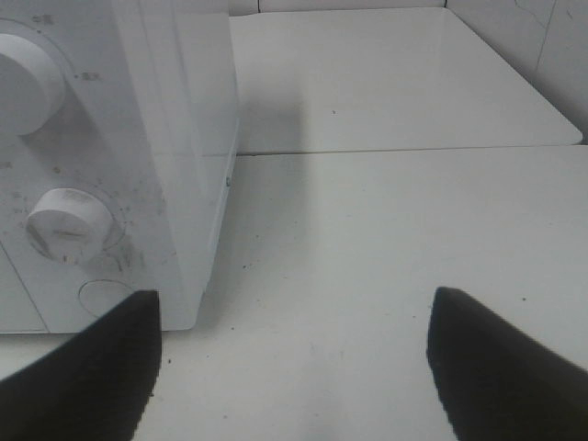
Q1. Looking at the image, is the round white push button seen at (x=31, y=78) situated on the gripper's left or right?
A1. Left.

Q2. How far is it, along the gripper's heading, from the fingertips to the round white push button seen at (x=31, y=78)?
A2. 8.7 centimeters.

